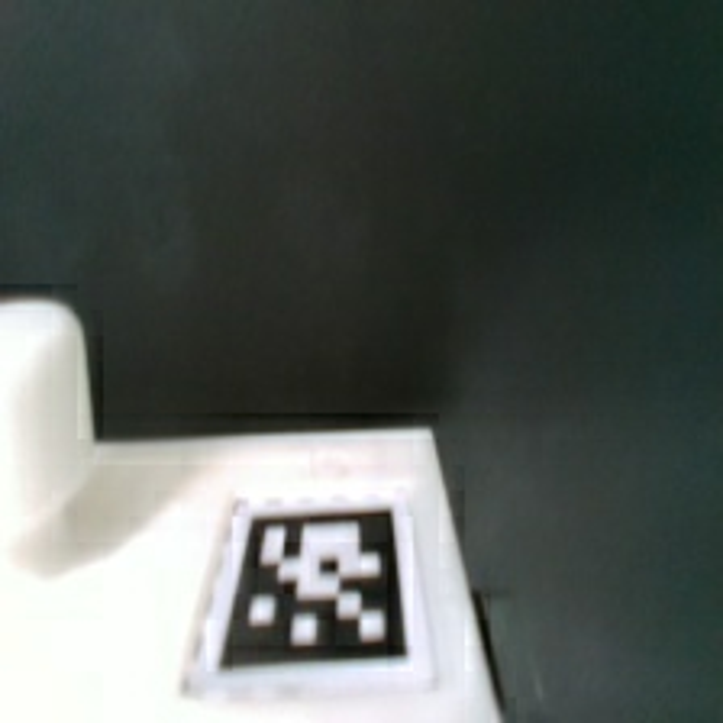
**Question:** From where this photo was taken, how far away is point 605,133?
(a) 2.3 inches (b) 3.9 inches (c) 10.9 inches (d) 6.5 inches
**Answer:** (b)

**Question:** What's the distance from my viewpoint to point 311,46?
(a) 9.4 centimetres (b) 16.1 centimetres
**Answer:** (a)

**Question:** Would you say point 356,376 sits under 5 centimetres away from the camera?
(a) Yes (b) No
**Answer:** (b)

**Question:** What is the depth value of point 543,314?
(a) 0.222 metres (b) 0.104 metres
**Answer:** (b)

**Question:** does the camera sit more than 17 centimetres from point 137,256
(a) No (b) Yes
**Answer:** (a)

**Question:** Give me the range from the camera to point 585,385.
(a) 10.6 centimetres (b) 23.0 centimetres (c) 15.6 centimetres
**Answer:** (a)

